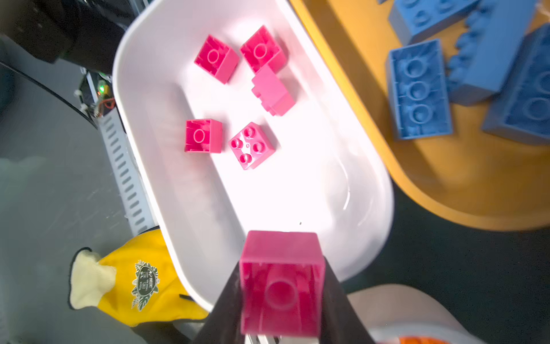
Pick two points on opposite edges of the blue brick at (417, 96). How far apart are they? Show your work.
Actual span ≈ 6.7 cm
Endpoints: (411, 45), (423, 137)
Apparent span = √((423 - 411)² + (137 - 45)²) = 93 px
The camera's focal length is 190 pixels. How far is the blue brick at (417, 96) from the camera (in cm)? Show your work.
Depth = focal length × actual span / apparent span = 190 × 6.7 / 93 = 13.7 cm
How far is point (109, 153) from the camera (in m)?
0.265
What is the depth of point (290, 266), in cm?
7.3
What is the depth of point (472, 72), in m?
0.129
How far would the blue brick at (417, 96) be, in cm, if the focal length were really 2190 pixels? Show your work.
Depth = focal length × actual span / apparent span = 2190 × 6.7 / 93 = 157.8 cm
